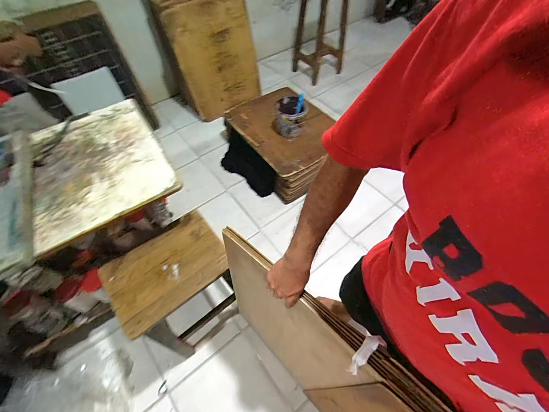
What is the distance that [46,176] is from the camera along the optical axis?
2.713 ft

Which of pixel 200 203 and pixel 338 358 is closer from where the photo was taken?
pixel 338 358

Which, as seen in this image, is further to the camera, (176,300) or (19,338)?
(19,338)

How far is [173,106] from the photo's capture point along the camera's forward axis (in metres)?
2.201

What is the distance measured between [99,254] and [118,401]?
0.688m

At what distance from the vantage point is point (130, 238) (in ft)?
4.284

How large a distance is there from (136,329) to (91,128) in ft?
2.441

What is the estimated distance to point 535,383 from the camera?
7.58 inches

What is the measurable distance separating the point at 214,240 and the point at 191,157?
120.7 centimetres

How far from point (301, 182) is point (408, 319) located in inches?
46.63

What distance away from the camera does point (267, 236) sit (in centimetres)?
153.7

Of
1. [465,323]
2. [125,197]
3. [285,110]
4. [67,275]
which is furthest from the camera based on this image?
[285,110]

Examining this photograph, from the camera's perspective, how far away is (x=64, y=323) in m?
1.087

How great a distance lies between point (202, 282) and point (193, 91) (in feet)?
5.228

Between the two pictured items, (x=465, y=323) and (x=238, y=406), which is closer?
(x=465, y=323)

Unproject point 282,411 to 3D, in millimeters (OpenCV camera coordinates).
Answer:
(33, 893, 1068)

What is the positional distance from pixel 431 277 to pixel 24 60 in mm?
1944

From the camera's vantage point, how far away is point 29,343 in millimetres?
1037

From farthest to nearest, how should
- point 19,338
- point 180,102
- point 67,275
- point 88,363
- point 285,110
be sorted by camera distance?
point 180,102 > point 285,110 > point 67,275 > point 88,363 > point 19,338

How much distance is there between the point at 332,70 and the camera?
2555 millimetres

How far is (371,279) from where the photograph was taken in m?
0.558

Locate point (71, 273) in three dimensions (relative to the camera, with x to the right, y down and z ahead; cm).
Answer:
(-101.8, 34.1, 123.5)

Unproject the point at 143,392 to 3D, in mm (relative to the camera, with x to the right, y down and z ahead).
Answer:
(-582, 833, 1098)
